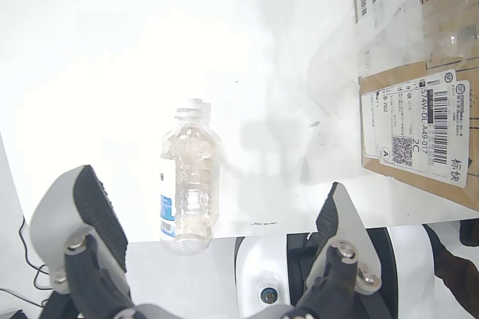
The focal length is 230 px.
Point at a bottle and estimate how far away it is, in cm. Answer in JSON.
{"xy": [188, 159], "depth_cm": 26.9}
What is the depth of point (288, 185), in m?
0.30
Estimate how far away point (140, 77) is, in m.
0.29
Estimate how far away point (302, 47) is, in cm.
27.0
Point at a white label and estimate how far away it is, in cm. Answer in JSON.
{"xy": [167, 165], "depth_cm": 25.7}
